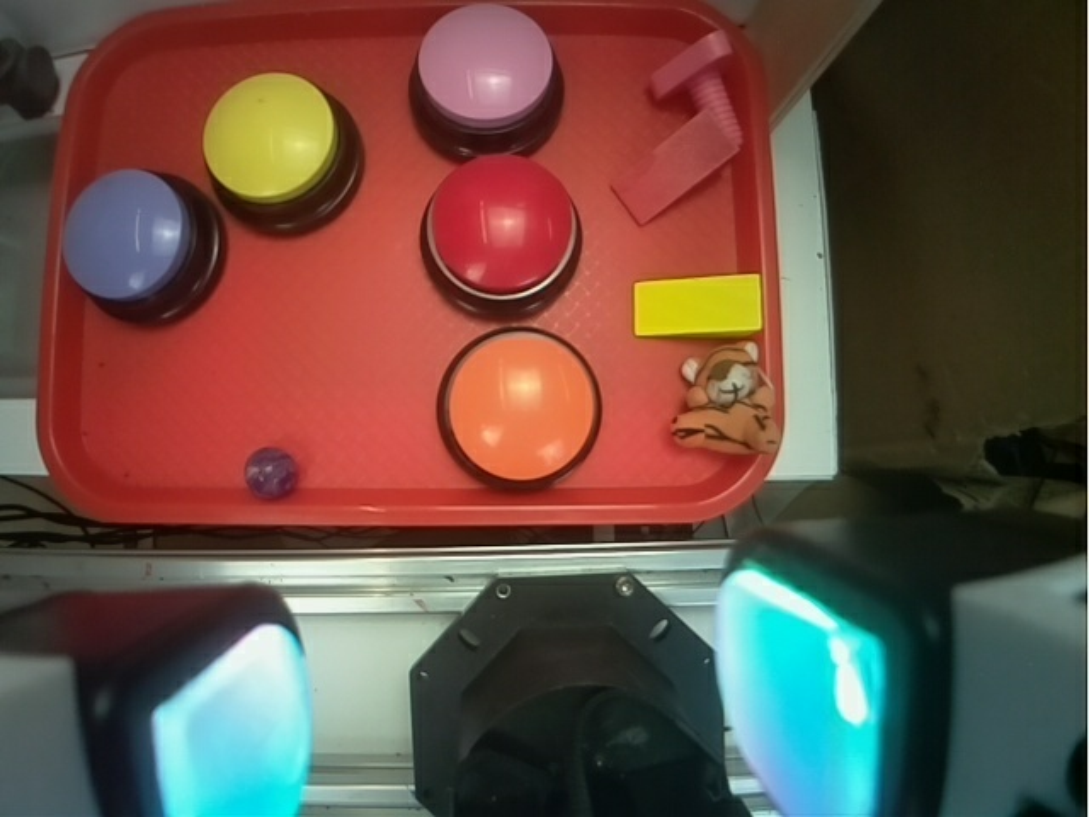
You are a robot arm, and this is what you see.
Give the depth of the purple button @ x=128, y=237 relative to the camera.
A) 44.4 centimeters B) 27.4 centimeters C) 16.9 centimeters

B)

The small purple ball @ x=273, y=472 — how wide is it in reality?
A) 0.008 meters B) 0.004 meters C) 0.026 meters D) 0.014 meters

C)

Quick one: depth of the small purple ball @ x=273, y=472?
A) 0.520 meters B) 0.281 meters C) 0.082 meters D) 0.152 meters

B)

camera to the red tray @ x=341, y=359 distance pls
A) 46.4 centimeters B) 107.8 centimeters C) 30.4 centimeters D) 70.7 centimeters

C)

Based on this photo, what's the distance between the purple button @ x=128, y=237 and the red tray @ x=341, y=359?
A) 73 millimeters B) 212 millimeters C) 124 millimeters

C)

